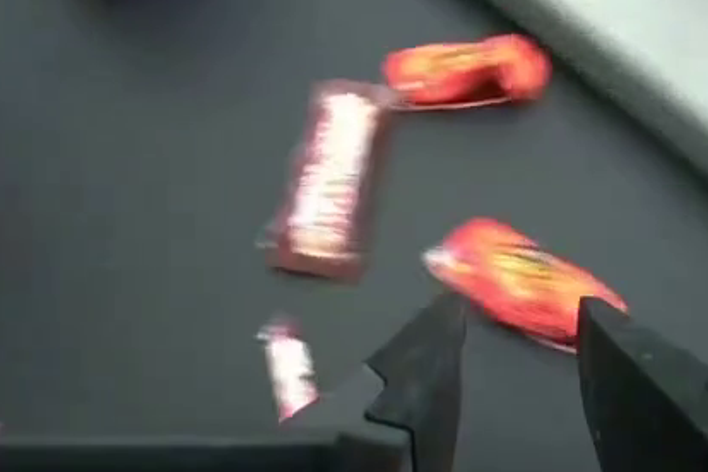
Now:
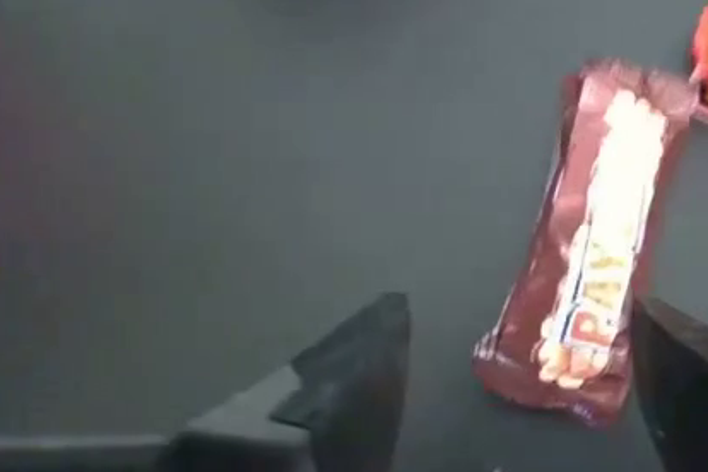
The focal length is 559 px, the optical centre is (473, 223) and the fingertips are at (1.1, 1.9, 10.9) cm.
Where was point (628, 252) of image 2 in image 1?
[348, 175]
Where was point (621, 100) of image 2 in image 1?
[347, 97]
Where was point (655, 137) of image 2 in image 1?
[369, 116]
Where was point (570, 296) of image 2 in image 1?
[313, 201]
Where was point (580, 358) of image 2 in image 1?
[321, 237]
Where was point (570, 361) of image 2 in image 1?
[313, 239]
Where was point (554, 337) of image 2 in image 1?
[304, 226]
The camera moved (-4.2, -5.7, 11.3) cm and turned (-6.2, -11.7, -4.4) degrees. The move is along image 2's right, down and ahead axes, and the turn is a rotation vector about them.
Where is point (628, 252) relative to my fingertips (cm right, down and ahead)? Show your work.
In image 1: (348, 175)
Lens distortion: small
With the camera's turn undone = (348, 175) rotated by (6.2, 11.7, 4.4) degrees = (469, 110)
Parallax in x = 469 - 628 = -159 px
Pixels from centre = 469 - 473 = -4 px
Depth = (focal length * move right - pixels from centre * move ahead) / parallax = (559 * (-4.2) - (-4) * 11.3) / (-159) = (-2347.8 - (-45.2)) / (-159) = -2302.6 / (-159) = 14.5 cm
Right of the camera = (x - centre x) * depth / focal length = (628 - 473) * 14.5 / 559 = 4.0 cm
Down from the camera = (y - centre y) * depth / focal length = (252 - 223) * 14.5 / 559 = 0.8 cm
From the fingertips = (right, down, depth) - fingertips = (4.0, 0.8, 14.5) - (1.1, 1.9, 10.9) = (2.9, -1.1, 3.6) cm
If I closed now, would that point be between the fingertips? no
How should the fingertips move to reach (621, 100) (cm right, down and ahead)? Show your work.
In image 1: (347, 97)
Lens distortion: small
With the camera's turn undone = (347, 97) rotated by (6.2, 11.7, 4.4) degrees = (474, 30)
Parallax in x = 474 - 621 = -147 px
Pixels from centre = 474 - 473 = 1 px
Depth = (focal length * move right - pixels from centre * move ahead) / parallax = (559 * (-4.2) - 1 * 11.3) / (-147) = (-2347.8 - 11.3) / (-147) = -2359.1 / (-147) = 16.0 cm
Right of the camera = (x - centre x) * depth / focal length = (621 - 473) * 16.0 / 559 = 4.2 cm
Down from the camera = (y - centre y) * depth / focal length = (100 - 223) * 16.0 / 559 = -3.5 cm
From the fingertips = (right, down, depth) - fingertips = (4.2, -3.5, 16.0) - (1.1, 1.9, 10.9) = (3.1, -5.4, 5.1) cm
If I closed now, would that point be between the fingertips? no
